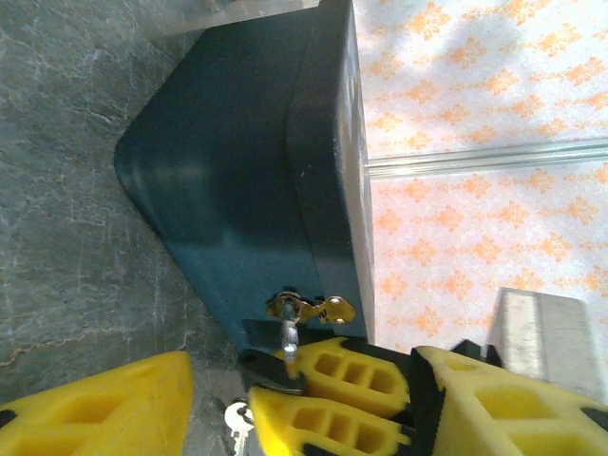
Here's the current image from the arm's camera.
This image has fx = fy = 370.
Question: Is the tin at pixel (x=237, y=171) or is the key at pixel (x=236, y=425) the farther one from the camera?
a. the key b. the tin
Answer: a

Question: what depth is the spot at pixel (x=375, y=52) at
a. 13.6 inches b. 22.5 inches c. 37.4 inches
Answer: b

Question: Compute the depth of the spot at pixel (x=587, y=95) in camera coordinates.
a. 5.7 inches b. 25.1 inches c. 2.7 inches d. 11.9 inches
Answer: b

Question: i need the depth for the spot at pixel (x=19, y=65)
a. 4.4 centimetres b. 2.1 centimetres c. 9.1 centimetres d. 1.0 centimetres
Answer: c

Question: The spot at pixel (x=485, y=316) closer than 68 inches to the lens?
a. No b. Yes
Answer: b

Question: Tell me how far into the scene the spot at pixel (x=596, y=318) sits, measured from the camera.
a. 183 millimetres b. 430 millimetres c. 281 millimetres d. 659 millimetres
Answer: d

